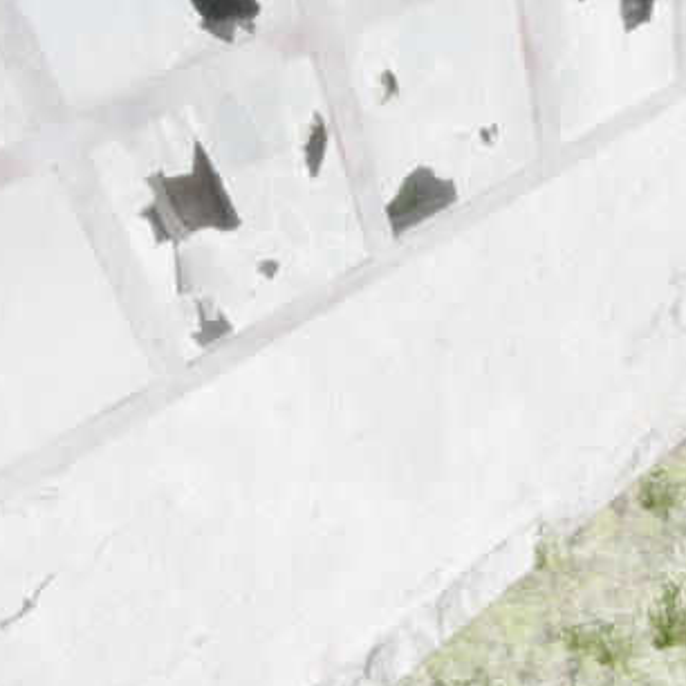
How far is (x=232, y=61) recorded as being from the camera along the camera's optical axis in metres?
3.12

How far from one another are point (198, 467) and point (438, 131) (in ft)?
40.7

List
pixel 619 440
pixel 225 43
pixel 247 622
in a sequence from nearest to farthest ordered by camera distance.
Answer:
pixel 247 622 < pixel 619 440 < pixel 225 43

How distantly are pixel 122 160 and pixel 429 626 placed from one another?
25.8ft

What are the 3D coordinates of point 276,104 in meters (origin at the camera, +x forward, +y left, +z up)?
(10.36, 0.99, 3.38)

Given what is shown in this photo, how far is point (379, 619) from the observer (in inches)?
179

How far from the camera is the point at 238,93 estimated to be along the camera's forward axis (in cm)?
999

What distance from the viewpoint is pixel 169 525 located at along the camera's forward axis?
3466 millimetres

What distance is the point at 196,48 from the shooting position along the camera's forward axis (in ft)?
31.3

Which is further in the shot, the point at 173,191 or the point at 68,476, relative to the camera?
the point at 173,191

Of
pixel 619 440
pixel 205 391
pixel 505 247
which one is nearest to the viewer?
pixel 205 391

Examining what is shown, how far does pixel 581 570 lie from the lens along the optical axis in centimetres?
522

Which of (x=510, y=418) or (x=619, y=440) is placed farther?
(x=619, y=440)

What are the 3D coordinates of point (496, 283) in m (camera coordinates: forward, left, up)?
(4.35, -0.89, 0.34)

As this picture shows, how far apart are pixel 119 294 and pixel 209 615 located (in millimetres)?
1823

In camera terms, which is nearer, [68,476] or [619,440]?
[68,476]

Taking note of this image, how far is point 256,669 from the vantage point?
4.04 metres

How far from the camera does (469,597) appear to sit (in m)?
5.01

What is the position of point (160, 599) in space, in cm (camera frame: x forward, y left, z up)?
(354, 94, -132)

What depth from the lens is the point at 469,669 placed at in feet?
15.6

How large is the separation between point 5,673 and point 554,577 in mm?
3712

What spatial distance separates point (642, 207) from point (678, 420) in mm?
1953

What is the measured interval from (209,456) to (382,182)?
9222mm
